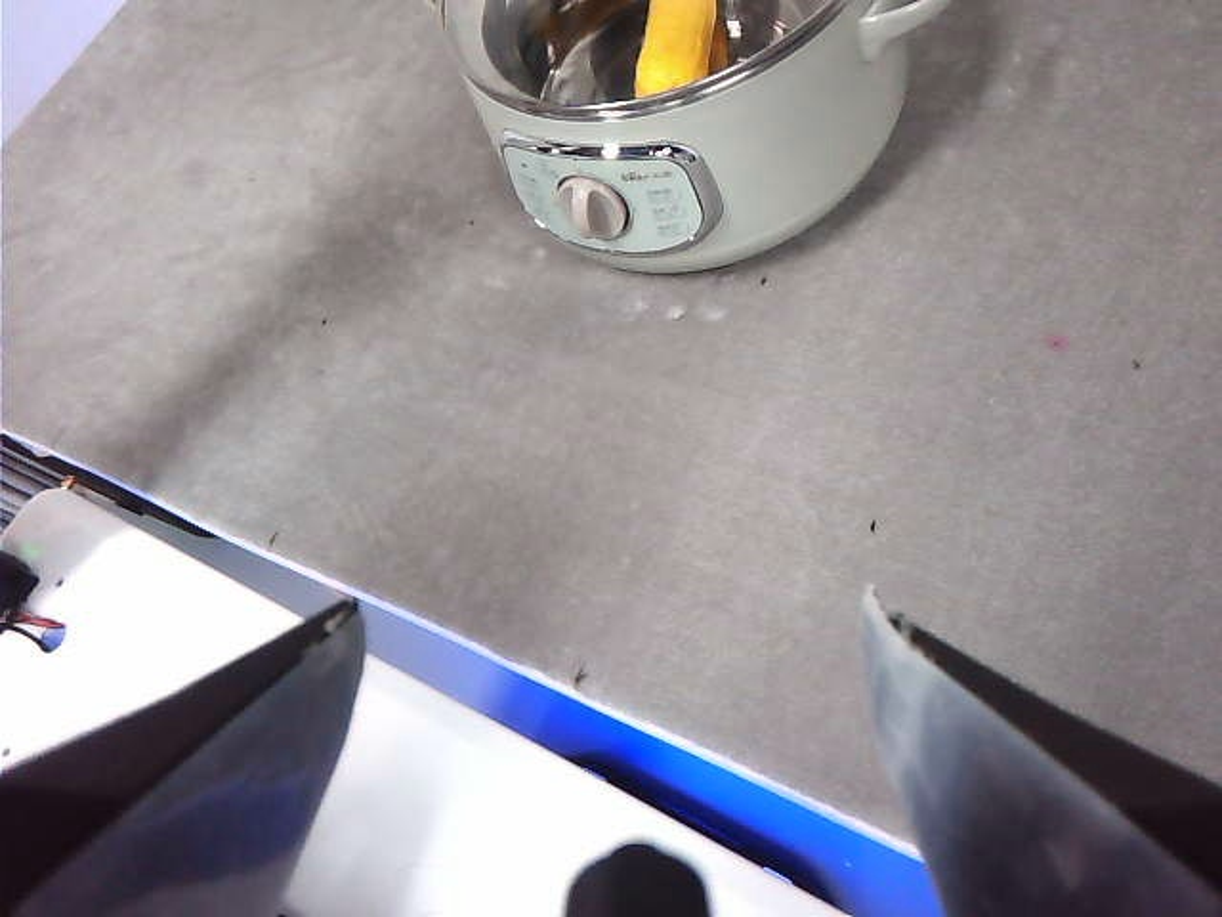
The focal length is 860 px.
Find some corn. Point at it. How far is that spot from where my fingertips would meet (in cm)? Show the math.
Where the fingertips would meet: at (625, 621), depth ~ 13.4 cm
Corn: at (673, 44), depth ~ 50.0 cm
Forward = object depth - fingertip depth = 50.0 - 13.4 = 36.6 cm
Right of the fingertips ~ 2.7 cm
Down from the fingertips ~ -26.4 cm
Straight-line distance = sqrt(forward**2 + right**2 + down**2) = sqrt(36.6**2 + 2.7**2 + (-26.4)**2) = 45.2 cm
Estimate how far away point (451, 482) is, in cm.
50.0
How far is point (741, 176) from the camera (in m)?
0.433
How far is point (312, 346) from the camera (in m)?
0.580
